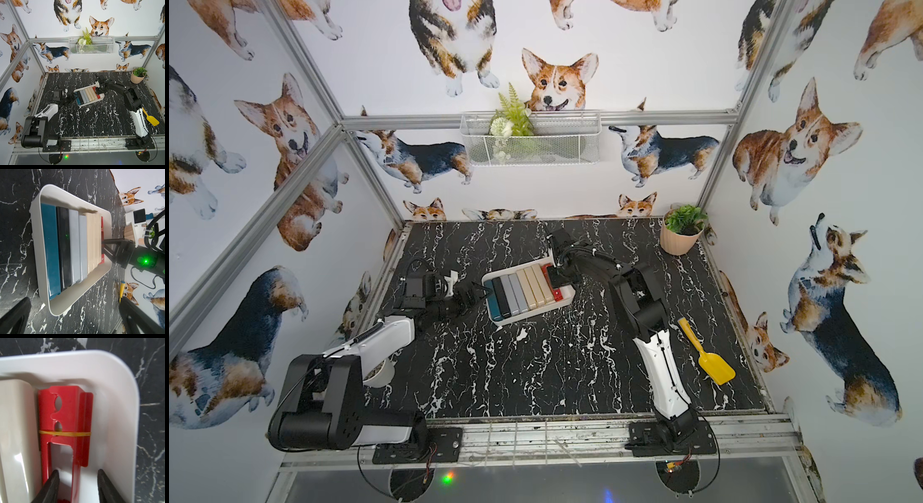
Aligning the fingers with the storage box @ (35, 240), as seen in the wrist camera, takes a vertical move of 0.037 meters up.
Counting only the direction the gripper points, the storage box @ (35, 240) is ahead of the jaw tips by 0.068 meters.
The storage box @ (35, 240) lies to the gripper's left.
